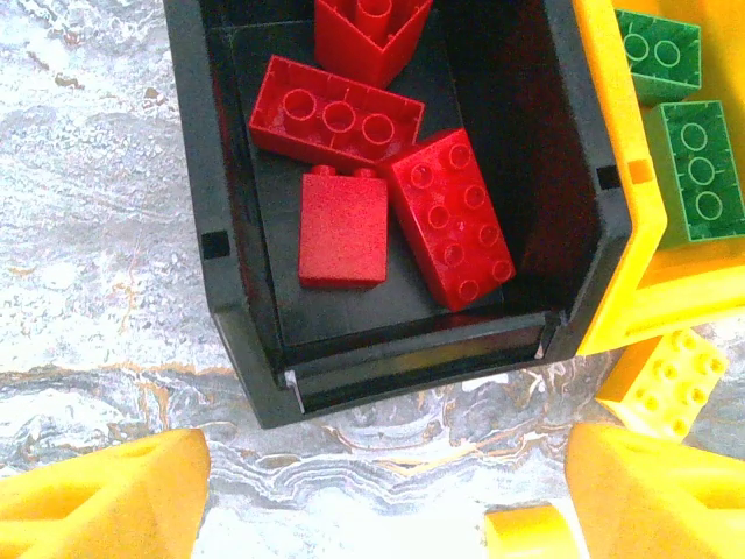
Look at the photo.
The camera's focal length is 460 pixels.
> Please, the length of the small red lego near 440,200? Answer in inches. Number only.
2.4
> i wonder if the small red lego near 440,200 is wider than 2 inches
Reply YES or NO.
NO
> Is the green brick near 687,133 nearer to the camera than the small red lego near 440,200, or the other way round?
small red lego
> Depth estimate for the yellow brick near 658,389, please. Answer in inches. Number only.
7.6
